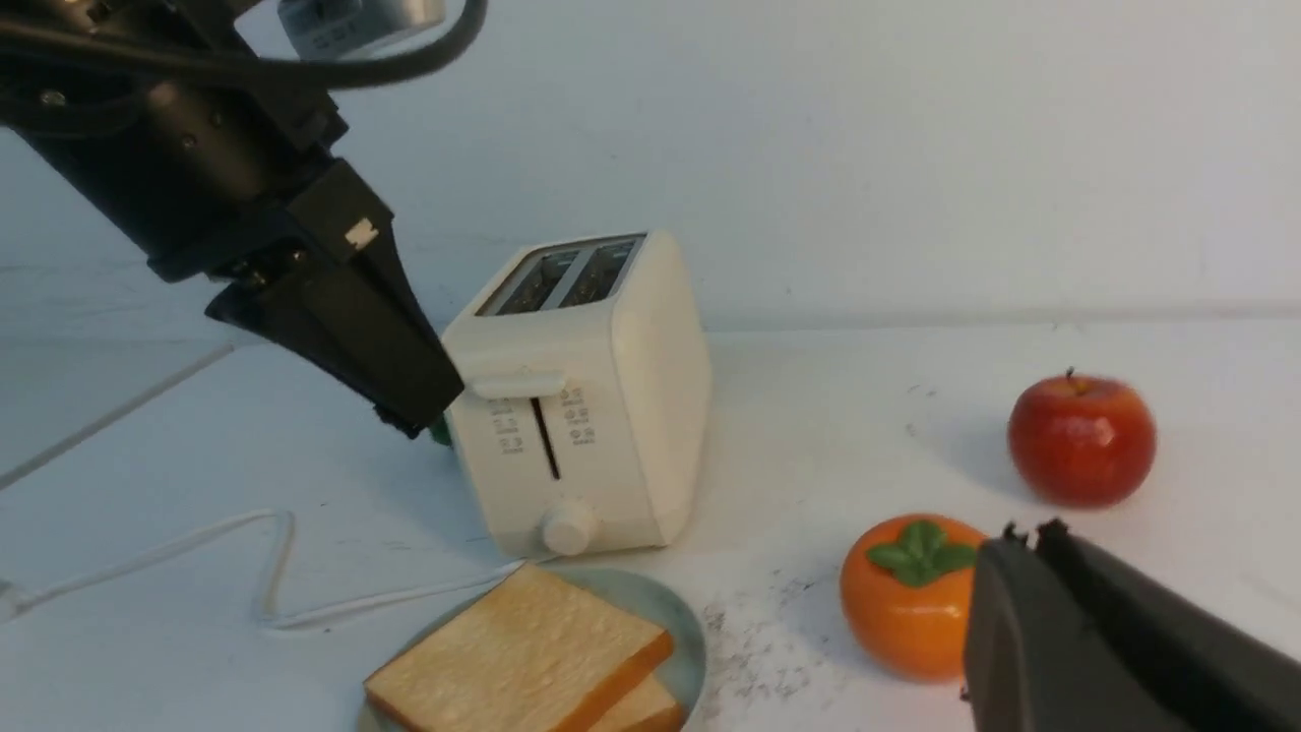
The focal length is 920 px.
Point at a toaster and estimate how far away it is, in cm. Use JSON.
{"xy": [575, 339], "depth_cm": 51.8}
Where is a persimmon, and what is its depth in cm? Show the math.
Position in the image: (906, 572)
Edge pixels: (893, 672), (920, 513)
Span in the image = √((920 − 893)² + (672 − 513)²) = 161 px
Actual span ≈ 8.0 cm
Depth = focal length × actual span / span in the image = 920 × 8.0 / 161 = 45.7 cm
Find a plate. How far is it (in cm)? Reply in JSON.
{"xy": [630, 591], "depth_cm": 55.4}
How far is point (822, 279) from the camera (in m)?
0.90
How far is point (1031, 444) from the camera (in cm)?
54.5
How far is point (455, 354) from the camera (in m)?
0.52
